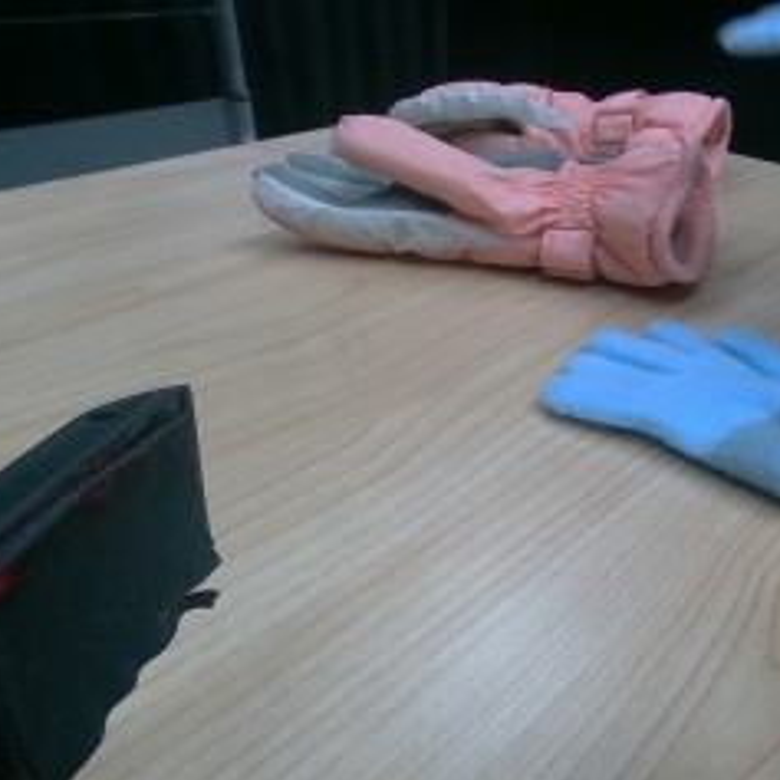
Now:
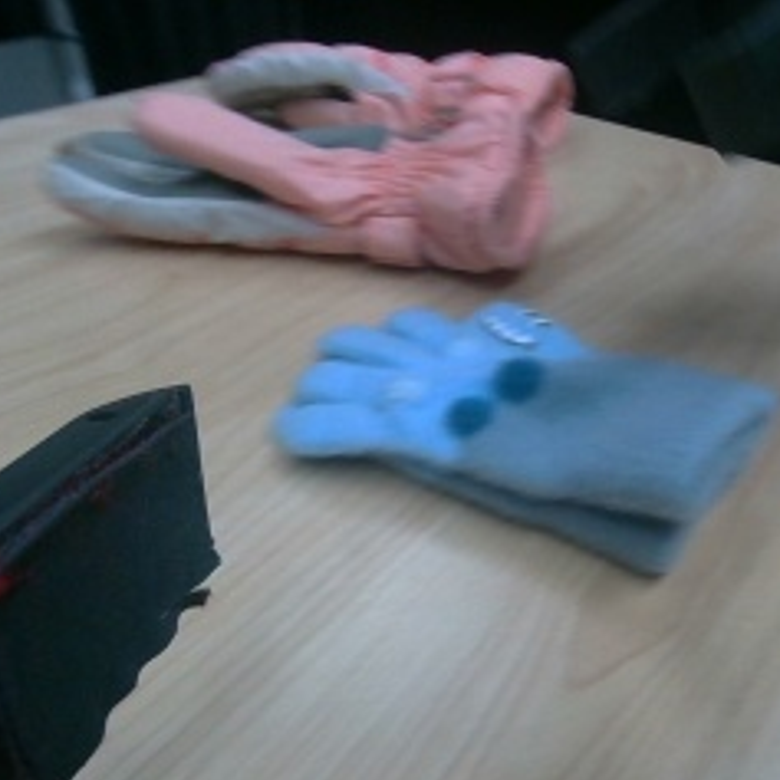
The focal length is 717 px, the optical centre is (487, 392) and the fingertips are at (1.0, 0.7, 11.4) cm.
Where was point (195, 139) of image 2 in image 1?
[391, 154]
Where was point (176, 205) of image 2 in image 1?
[368, 215]
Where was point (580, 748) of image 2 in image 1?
out of view
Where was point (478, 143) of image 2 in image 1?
[654, 163]
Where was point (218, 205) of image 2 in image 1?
[407, 216]
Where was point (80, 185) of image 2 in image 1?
[284, 195]
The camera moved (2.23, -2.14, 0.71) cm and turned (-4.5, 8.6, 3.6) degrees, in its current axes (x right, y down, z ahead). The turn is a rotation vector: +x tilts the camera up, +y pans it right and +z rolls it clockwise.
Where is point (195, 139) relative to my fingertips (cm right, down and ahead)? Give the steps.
Match in image 1: (391, 154)
Lens distortion: small
With the camera's turn undone = (391, 154) rotated by (4.5, -8.6, -3.6) degrees = (256, 91)
Parallax in x = 256 - 195 = 61 px
Pixels from centre = 256 - 487 = -231 px
Depth = (focal length × move right - pixels from centre × move ahead) / parallax = (717 × 2.23 - (-231) × 0.71) / 61 = (1598.91 - (-164.01)) / 61 = 1762.92 / 61 = 28.9 cm
Right of the camera = (x - centre x) × depth / focal length = (195 - 487) × 28.9 / 717 = -11.8 cm
Down from the camera = (y - centre y) × depth / focal length = (139 - 392) × 28.9 / 717 = -10.2 cm
From the fingertips = (right, down, depth) - fingertips = (-11.8, -10.2, 28.9) - (1.0, 0.7, 11.4) = (-12.8, -10.9, 17.5) cm
Between the fingers? no
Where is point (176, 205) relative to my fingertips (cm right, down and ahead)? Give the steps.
Match in image 1: (368, 215)
Lens distortion: small
With the camera's turn undone = (368, 215) rotated by (4.5, -8.6, -3.6) degrees = (236, 158)
Parallax in x = 236 - 176 = 60 px
Pixels from centre = 236 - 487 = -251 px
Depth = (focal length × move right - pixels from centre × move ahead) / parallax = (717 × 2.23 - (-251) × 0.71) / 60 = (1598.91 - (-178.21)) / 60 = 1777.12 / 60 = 29.6 cm
Right of the camera = (x - centre x) × depth / focal length = (176 - 487) × 29.6 / 717 = -12.8 cm
Down from the camera = (y - centre y) × depth / focal length = (205 - 392) × 29.6 / 717 = -7.7 cm
From the fingertips = (right, down, depth) - fingertips = (-12.8, -7.7, 29.6) - (1.0, 0.7, 11.4) = (-13.8, -8.4, 18.2) cm
Between the fingers? no
